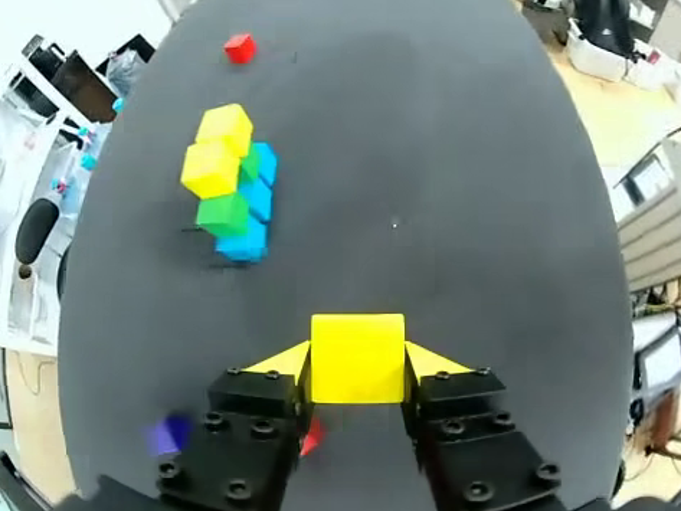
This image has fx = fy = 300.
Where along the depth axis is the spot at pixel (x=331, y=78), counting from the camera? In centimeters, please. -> 30.2 cm
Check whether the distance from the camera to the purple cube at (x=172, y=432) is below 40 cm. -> yes
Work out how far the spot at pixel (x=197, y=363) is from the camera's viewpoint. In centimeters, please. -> 24.0 cm
